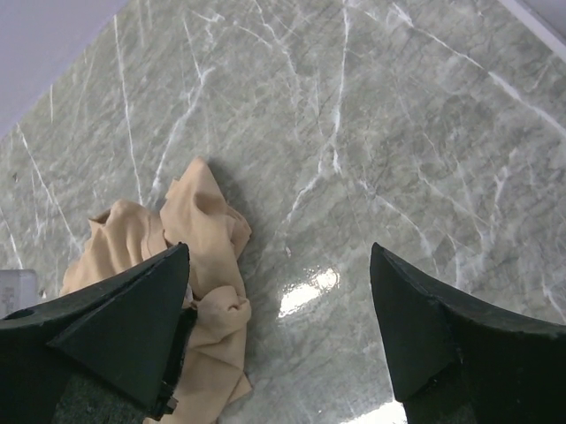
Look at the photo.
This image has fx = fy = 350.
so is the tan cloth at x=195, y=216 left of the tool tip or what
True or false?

True

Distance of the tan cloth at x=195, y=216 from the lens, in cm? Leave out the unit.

32.1

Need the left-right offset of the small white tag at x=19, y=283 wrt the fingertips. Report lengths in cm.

left 16.2

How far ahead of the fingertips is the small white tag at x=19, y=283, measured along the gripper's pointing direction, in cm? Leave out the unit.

1.9

